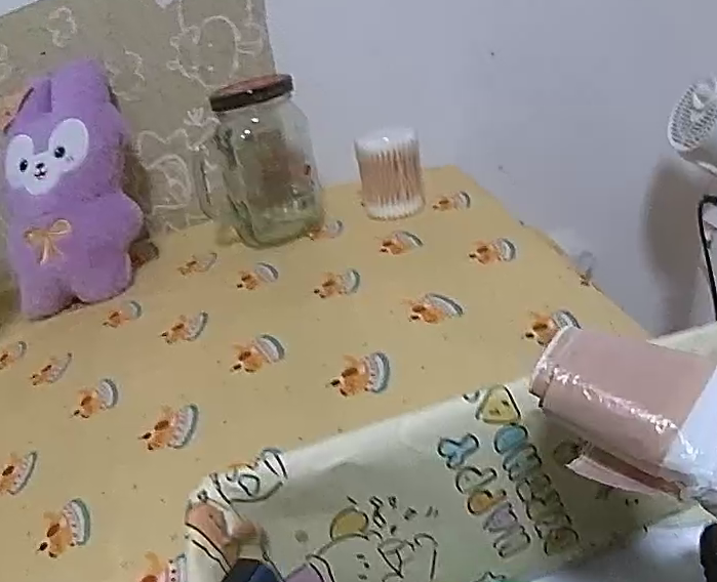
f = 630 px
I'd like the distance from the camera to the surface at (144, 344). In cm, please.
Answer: 45.1
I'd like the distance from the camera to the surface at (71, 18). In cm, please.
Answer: 53.5
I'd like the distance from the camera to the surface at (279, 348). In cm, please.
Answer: 40.6
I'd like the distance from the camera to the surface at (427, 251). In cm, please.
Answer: 48.8
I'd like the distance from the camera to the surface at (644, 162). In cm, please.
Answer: 73.7
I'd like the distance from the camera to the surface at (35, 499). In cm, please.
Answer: 32.5
